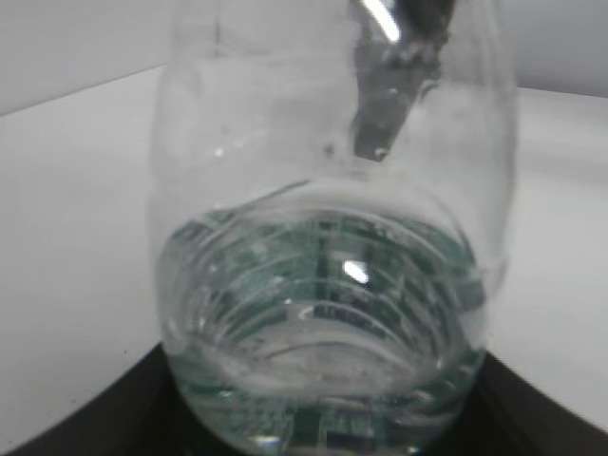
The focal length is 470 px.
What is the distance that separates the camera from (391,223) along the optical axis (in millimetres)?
282

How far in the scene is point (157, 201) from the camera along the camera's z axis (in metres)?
0.29

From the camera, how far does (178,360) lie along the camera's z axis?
9.5 centimetres

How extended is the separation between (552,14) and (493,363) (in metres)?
0.58

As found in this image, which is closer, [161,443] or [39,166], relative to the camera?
[161,443]

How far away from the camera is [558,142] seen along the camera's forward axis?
424 mm

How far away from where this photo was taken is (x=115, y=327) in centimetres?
19.9

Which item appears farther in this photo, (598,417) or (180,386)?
(598,417)

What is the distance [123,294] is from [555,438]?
19.0 centimetres

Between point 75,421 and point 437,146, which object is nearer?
point 75,421

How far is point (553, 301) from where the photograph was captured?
229 millimetres

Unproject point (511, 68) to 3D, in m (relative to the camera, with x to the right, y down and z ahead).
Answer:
(0.256, -0.177, 0.582)

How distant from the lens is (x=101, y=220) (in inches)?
10.65

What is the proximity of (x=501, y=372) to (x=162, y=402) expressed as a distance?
0.06 meters

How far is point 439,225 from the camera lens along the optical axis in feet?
0.95

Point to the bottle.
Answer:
(327, 219)

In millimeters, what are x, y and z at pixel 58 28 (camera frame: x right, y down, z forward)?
(-229, -172, 439)

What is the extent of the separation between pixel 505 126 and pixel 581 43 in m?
0.20
